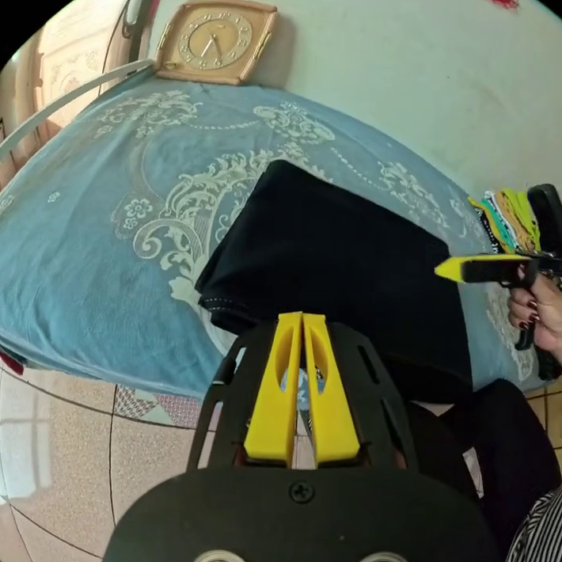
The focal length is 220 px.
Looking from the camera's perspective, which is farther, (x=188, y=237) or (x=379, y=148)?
(x=379, y=148)

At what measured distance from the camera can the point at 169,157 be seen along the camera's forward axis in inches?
16.62

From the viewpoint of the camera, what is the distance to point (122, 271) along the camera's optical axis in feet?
0.895

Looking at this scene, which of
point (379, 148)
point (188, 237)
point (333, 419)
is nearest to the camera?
point (333, 419)

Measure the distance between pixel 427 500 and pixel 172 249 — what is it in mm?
361

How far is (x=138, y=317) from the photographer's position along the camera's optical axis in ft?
0.823

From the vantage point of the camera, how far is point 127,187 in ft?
1.151

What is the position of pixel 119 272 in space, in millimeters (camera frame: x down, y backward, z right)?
(-21, -271, -226)

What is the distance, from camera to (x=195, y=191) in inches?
15.19

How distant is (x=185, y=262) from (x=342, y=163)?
21.73 inches

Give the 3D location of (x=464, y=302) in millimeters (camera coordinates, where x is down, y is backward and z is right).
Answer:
(37, -480, 501)

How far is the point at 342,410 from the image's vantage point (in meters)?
0.065

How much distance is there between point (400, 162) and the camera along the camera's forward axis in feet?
2.773

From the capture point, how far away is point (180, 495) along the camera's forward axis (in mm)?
37

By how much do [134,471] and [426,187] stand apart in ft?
5.623

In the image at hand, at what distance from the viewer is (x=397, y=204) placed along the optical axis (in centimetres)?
60.6

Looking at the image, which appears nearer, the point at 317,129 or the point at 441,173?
the point at 317,129

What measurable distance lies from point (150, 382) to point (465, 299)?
734mm

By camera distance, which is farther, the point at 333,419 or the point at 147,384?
the point at 147,384

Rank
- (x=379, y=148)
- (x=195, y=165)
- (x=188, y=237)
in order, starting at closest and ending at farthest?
(x=188, y=237)
(x=195, y=165)
(x=379, y=148)

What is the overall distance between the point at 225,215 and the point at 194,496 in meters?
0.382

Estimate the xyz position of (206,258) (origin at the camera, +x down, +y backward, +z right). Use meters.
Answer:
(-0.035, -0.321, -0.108)

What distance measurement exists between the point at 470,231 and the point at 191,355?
1188 millimetres
